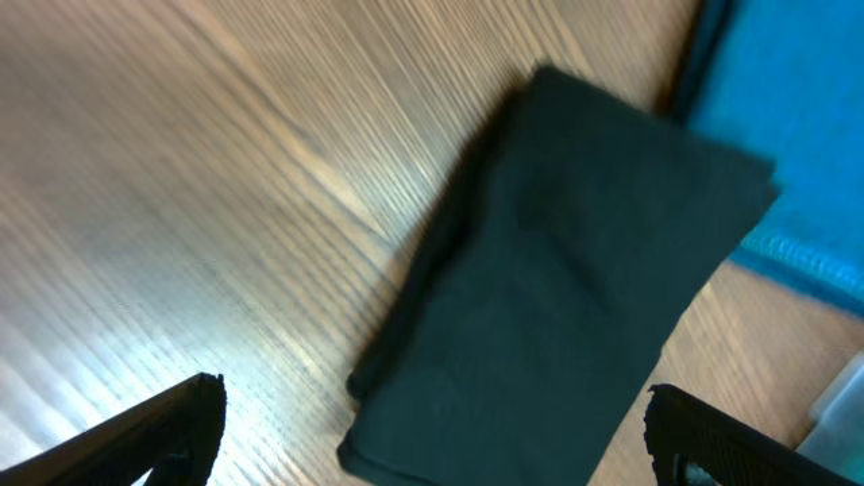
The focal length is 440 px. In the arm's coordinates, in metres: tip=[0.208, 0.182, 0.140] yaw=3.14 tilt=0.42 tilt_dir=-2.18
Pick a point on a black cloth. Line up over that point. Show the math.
Black cloth: at (598, 209)
Spot straight below the gripper: (362, 274)
Gap right in the image ≈ 0.112 m
Gap up in the image ≈ 0.037 m
Image right, in the arm's axes = (cos(yaw), sin(yaw)) = (cos(3.14), sin(3.14)) = (-1.000, 0.002)
Image up, in the arm's axes = (-sin(yaw), cos(yaw)) = (-0.002, -1.000)
Move = gap right × image right + gap up × image up = 0.112 × (-1.000, 0.002) + 0.037 × (-0.002, -1.000) = (-0.112, -0.037) m
Target = tip + move = (0.208, 0.182) + (-0.112, -0.037) = (0.096, 0.145) m
Distance to move = √((-0.112)² + (-0.037)²) = 0.118 m
Lined up to begin with (within 0.02 m)? 0.118 ≥ 0.02, so no
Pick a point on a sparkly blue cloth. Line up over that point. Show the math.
Sparkly blue cloth: at (770, 96)
Spot straight below the gripper: (362, 274)
Gap right in the image ≈ 0.227 m
Gap up in the image ≈ 0.102 m
Image right, in the arm's axes = (cos(yaw), sin(yaw)) = (cos(3.14), sin(3.14)) = (-1.000, 0.002)
Image up, in the arm's axes = (-sin(yaw), cos(yaw)) = (-0.002, -1.000)
Move = gap right × image right + gap up × image up = 0.227 × (-1.000, 0.002) + 0.102 × (-0.002, -1.000) = (-0.227, -0.102) m
Target = tip + move = (0.208, 0.182) + (-0.227, -0.102) = (-0.019, 0.080) m
Distance to move = √((-0.227)² + (-0.102)²) = 0.249 m
Lined up to begin with (within 0.02 m)? 0.249 ≥ 0.02, so no
